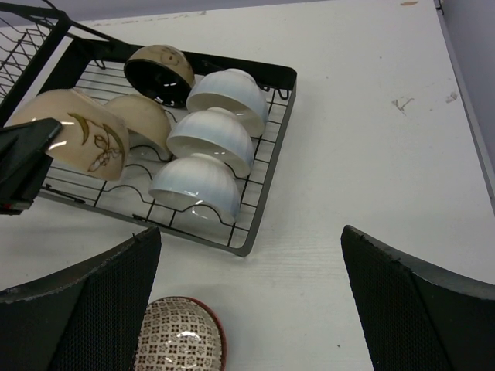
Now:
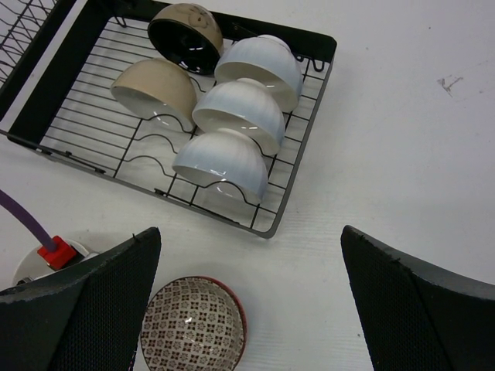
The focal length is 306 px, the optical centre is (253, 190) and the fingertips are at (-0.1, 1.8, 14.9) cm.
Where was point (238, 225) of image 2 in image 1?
[215, 244]
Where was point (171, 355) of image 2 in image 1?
out of view
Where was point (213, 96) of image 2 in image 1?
[184, 124]
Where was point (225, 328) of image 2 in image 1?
[206, 348]
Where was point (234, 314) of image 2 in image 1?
[214, 333]
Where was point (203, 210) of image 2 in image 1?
[181, 233]
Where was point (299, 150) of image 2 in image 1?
[268, 170]
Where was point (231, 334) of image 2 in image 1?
[212, 354]
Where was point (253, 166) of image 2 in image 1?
[223, 185]
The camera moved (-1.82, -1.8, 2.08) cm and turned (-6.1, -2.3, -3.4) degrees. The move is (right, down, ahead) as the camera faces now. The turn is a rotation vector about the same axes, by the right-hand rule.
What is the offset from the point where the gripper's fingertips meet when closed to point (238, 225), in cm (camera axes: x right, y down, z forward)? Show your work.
Match in image 1: (215, 244)
Lens distortion: small
Without the rotation = (215, 244) rotated by (6.1, 2.3, 3.4) degrees = (226, 209)
Parallax in y = 209 − 225 = -16 px
Pixels from centre = 209 − 190 = 19 px
Depth = (focal length × move down − pixels from centre × move ahead) ÷ parallax = (306 × (-1.8) − 19 × 2.08) ÷ (-16) = (-550.8 − 39.52) ÷ (-16) = -590.32 ÷ (-16) = 36.9 cm
Right of the camera = (x − centre x) × depth ÷ focal length = (238 − 253) × 36.9 ÷ 306 = -1.8 cm
Down from the camera = (y − centre y) × depth ÷ focal length = (225 − 190) × 36.9 ÷ 306 = 4.2 cm
Offset = (right, down, depth) − fingertips = (-1.8, 4.2, 36.9) − (-0.1, 1.8, 14.9) = (-1.7, 2.4, 22.0) cm
Between the fingers? no
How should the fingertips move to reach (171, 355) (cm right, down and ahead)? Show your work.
Match in image 1: out of view, so can't triangulate
Depth ≈ 33.6 cm
Right of the camera ≈ -9.2 cm
Down from the camera ≈ 18.5 cm
Offset = (right, down, depth) − fingertips = (-9.2, 18.5, 33.6) − (-0.1, 1.8, 14.9) = (-9.1, 16.7, 18.7) cm
Between the fingers? no
